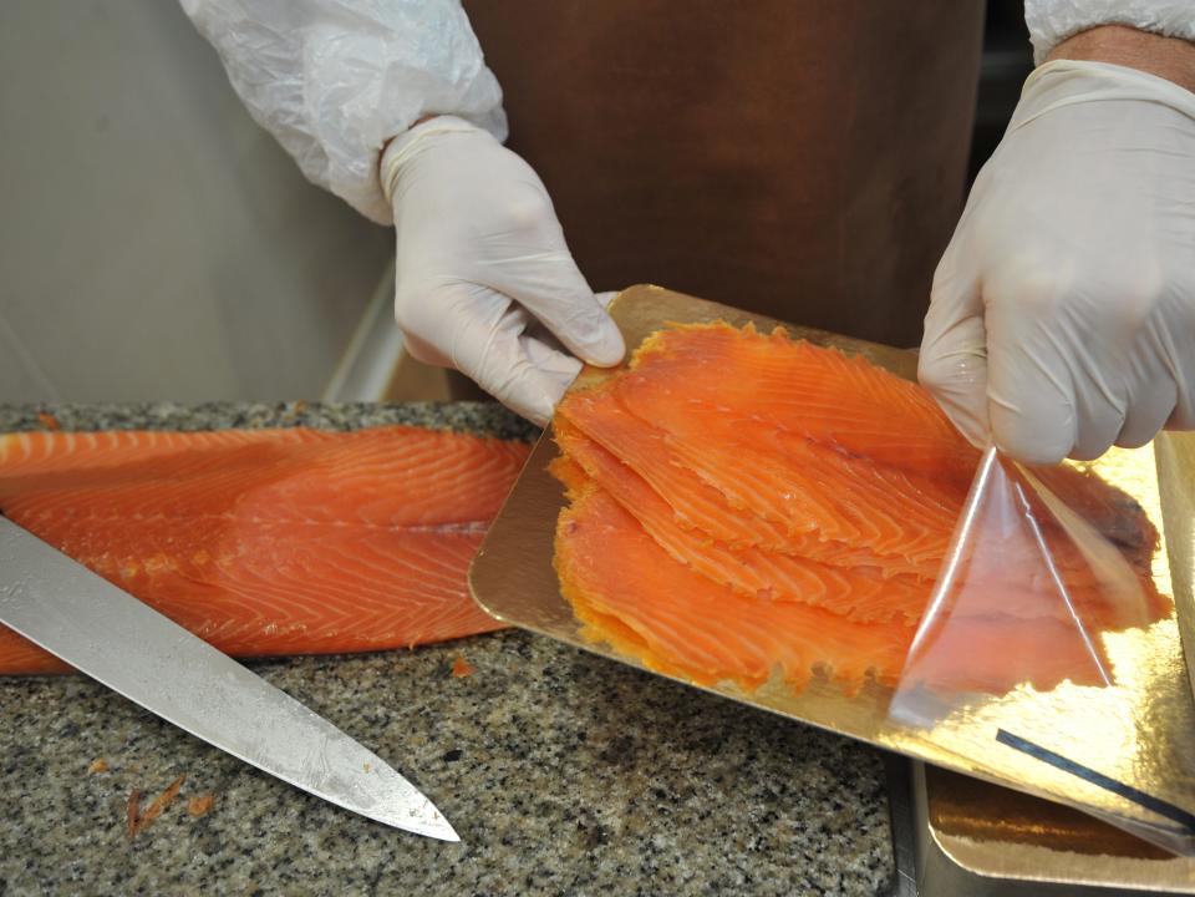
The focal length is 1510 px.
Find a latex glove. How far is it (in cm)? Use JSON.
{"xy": [488, 268], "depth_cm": 63.8}
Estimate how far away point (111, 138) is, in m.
0.814
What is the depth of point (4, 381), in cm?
76.6
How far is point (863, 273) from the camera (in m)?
0.744
